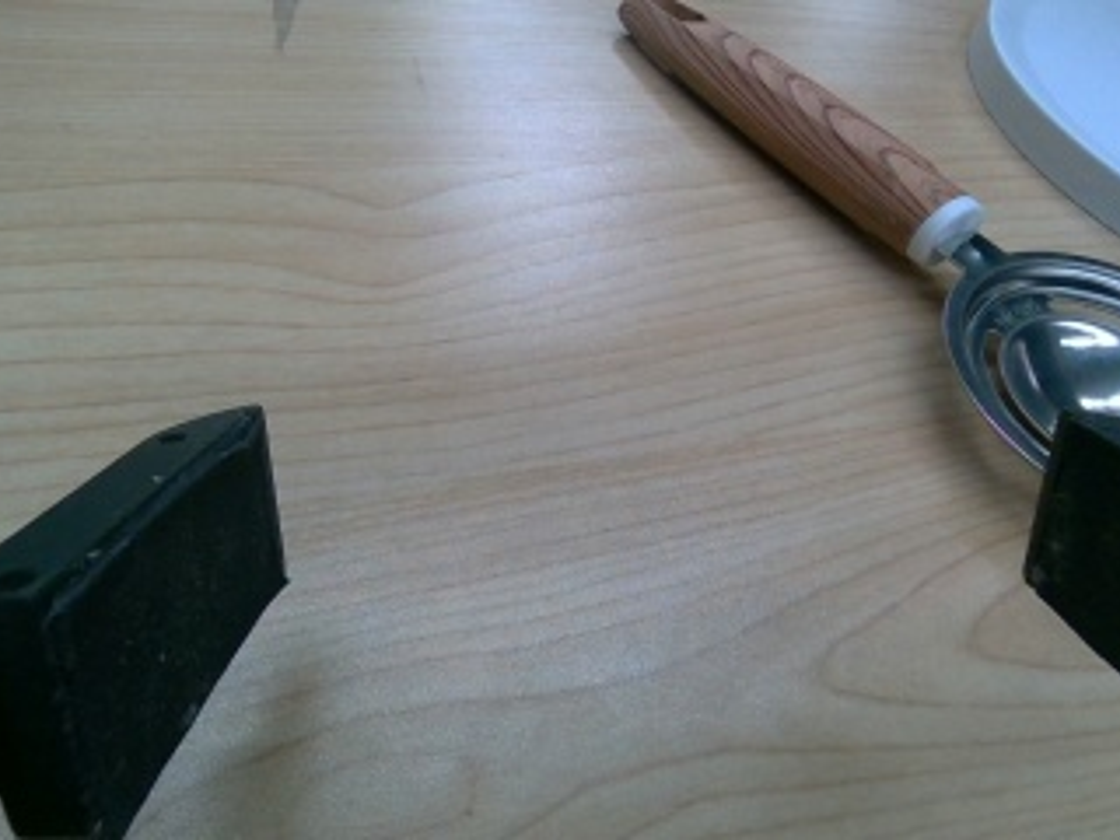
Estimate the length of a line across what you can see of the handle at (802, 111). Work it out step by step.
Real span ≈ 2.0 cm
Edges: (771, 154), (821, 87)
Span in pixels = √((821 − 771)² + (154 − 87)²) = 84 px
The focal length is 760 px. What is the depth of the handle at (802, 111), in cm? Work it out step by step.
Depth = focal length × real span / span in pixels = 760 × 2.0 / 84 = 18.1 cm
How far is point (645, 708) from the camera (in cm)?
11.0
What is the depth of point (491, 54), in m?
0.211
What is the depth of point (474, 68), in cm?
20.5
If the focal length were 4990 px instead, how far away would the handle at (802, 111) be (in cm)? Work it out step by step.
Depth = focal length × real span / span in pixels = 4990 × 2.0 / 84 = 118.8 cm
